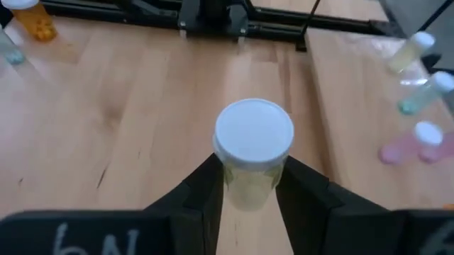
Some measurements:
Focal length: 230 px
Would tapping the pale yellow bottle at <420, 42> from the right move it closer to the middle of the image?
yes
From the camera's view, can you rule out the small bottle at <424, 137> being to the left of the orange bottle at <32, 16>?
yes
Sliding the camera sideways to get the orange bottle at <32, 16> out of the shot quickest, which way should it move, right or left?
right
Suppose we store range-from-camera for the orange bottle at <32, 16> and the small bottle at <424, 137>. Which gets the maximum of the two ranges, the orange bottle at <32, 16> or the small bottle at <424, 137>?
the orange bottle
Taking x as the pixel column, increasing rightward, which object would argmin over x return: the cap at <252, 137> or the small bottle at <424, 137>?
the cap
If the camera faces along -z, as in OpenGL, which would have the larger z coordinate, the small bottle at <424, 137> or the cap at <252, 137>?
the cap
